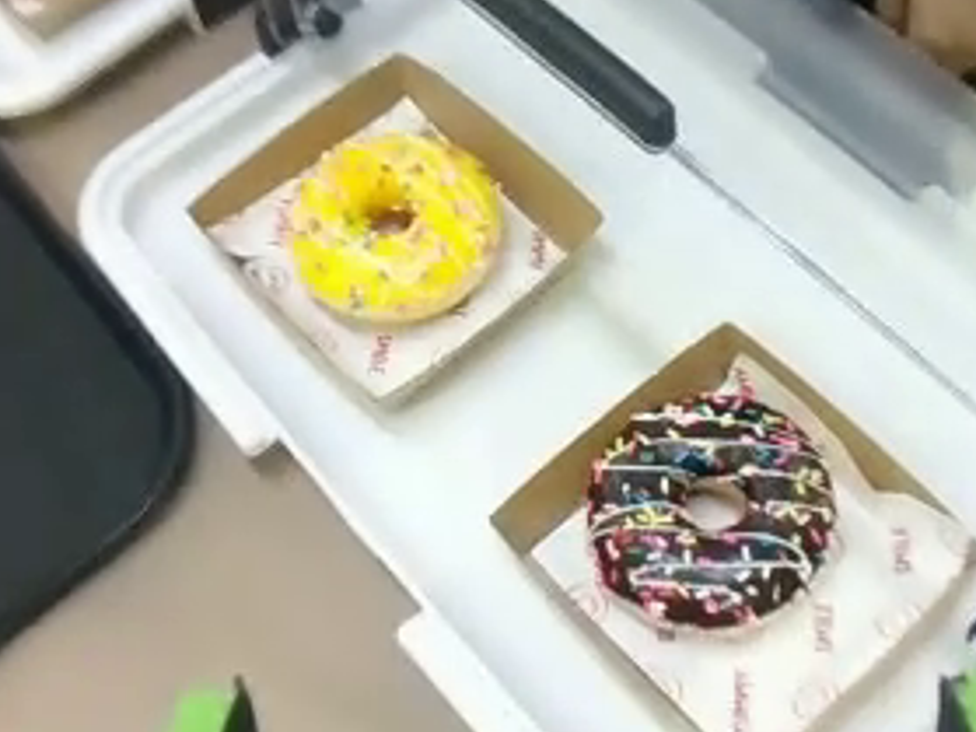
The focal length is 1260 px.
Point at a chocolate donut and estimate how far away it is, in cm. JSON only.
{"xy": [697, 579], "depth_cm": 44.1}
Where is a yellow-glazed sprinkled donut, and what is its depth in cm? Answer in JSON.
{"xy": [393, 222], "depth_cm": 55.4}
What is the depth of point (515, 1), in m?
0.371
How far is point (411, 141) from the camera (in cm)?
55.1
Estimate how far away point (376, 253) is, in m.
0.524
